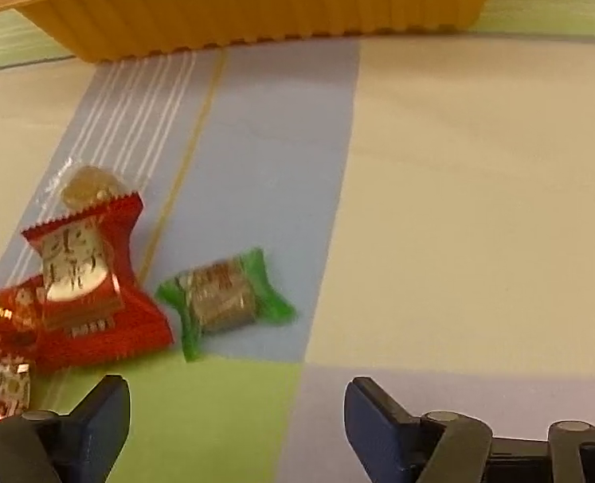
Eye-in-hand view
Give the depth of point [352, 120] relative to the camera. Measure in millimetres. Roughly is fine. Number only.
258

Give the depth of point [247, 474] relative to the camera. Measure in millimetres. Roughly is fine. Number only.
180

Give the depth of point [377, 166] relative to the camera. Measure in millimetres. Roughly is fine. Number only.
241

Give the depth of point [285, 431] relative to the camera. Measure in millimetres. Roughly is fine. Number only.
186

